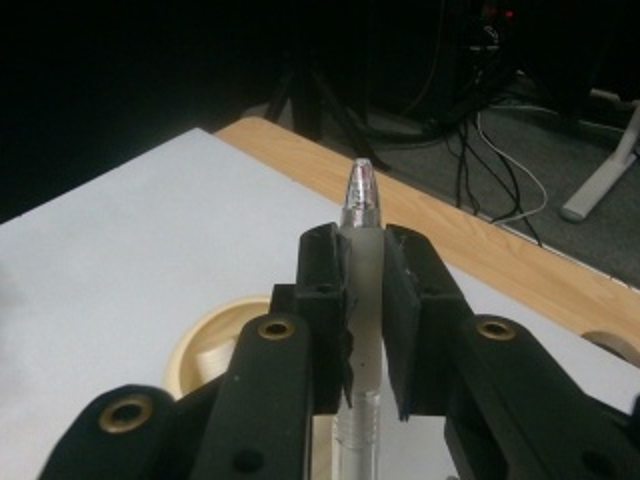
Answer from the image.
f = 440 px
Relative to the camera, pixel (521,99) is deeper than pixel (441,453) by 1.62 m.
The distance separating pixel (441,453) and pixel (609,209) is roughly 1.39 m.
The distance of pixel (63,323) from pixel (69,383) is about 0.06 m.
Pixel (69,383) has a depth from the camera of 0.34 m.
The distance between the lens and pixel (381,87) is 1.67 m.
